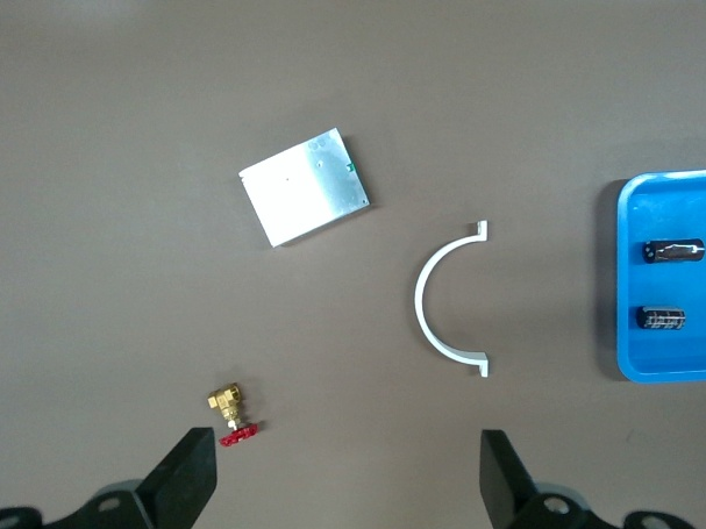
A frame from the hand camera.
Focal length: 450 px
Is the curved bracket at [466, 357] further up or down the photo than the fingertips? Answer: up
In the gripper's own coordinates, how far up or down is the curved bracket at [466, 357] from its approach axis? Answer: 68 millimeters down
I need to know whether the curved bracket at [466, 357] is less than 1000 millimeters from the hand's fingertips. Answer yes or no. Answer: yes
